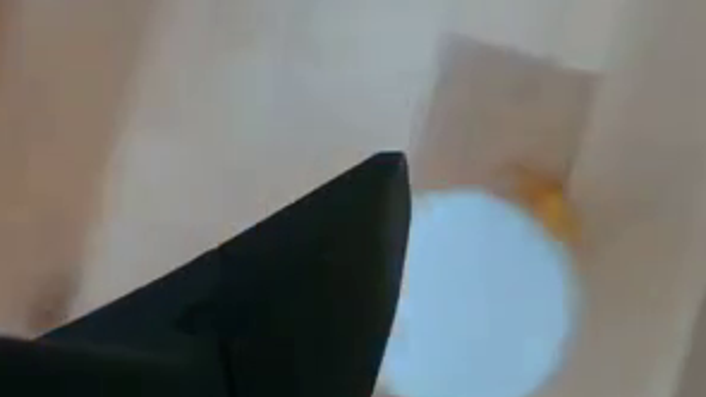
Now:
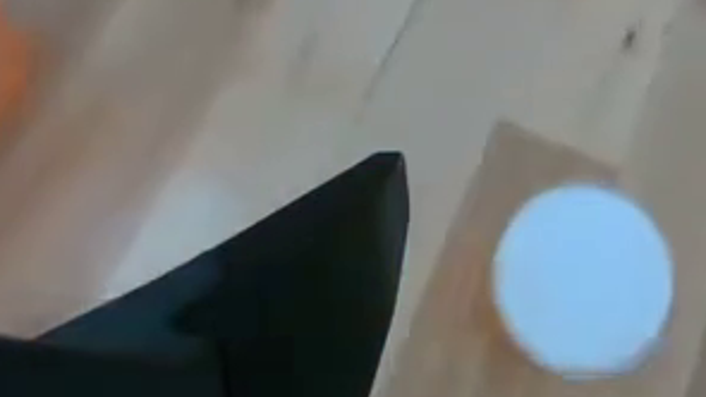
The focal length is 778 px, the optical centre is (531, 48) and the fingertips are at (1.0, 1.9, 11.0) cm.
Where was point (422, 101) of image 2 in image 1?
[360, 17]
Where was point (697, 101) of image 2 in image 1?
out of view
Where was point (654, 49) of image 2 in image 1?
out of view
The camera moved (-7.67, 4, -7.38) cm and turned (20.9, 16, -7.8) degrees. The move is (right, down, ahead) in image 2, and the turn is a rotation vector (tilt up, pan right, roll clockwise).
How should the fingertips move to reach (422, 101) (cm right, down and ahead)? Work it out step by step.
Match in image 1: (360, 17)
Lens distortion: small
Corrected for the turn = (360, 17) rotated by (-20.9, -16, 7.8) degrees = (78, 280)
Parallax in x = 78 - 422 = -344 px
Pixels from centre = 78 - 531 = -453 px
Depth = (focal length * move right - pixels from centre * move ahead) / parallax = (778 * (-7.67) - (-453) * (-7.38)) / (-344) = (-5967.26 - 3343.14) / (-344) = -9310.4 / (-344) = 27.1 cm
Right of the camera = (x - centre x) * depth / focal length = (422 - 531) * 27.1 / 778 = -3.8 cm
Down from the camera = (y - centre y) * depth / focal length = (101 - 48) * 27.1 / 778 = 1.8 cm
Offset = (right, down, depth) - fingertips = (-3.8, 1.8, 27.1) - (1.0, 1.9, 11.0) = (-4.8, -0.1, 16.1) cm
Between the fingers? no
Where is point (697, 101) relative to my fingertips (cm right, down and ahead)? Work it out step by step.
Match in image 1: out of view, so can't triangulate
Depth: about 28.6 cm
Right of the camera = (x - centre x) * depth / focal length = (697 - 531) * 28.6 / 778 = 6.1 cm
Down from the camera = (y - centre y) * depth / focal length = (101 - 48) * 28.6 / 778 = 1.9 cm
Offset = (right, down, depth) - fingertips = (6.1, 1.9, 28.6) - (1.0, 1.9, 11.0) = (5.1, 0.0, 17.6) cm
Between the fingers? no
